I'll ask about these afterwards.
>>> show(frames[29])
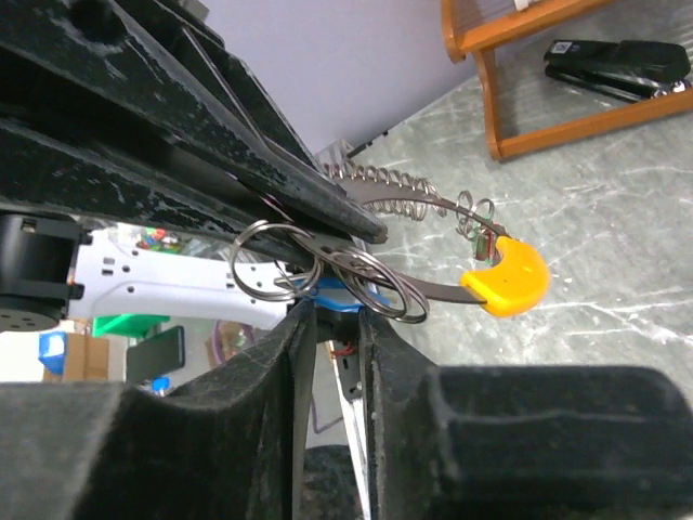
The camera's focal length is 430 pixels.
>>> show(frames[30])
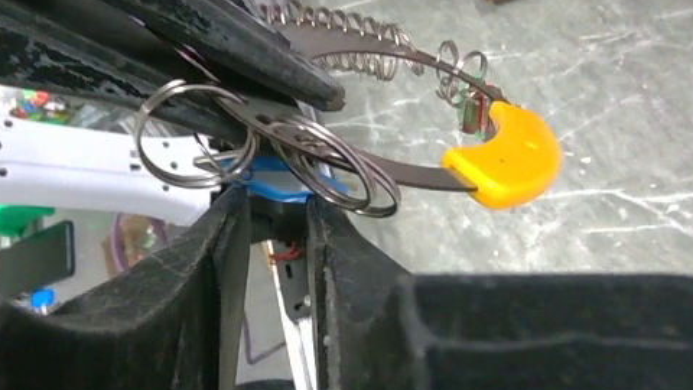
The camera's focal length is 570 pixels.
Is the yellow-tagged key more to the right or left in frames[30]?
right
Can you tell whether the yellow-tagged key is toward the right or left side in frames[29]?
right
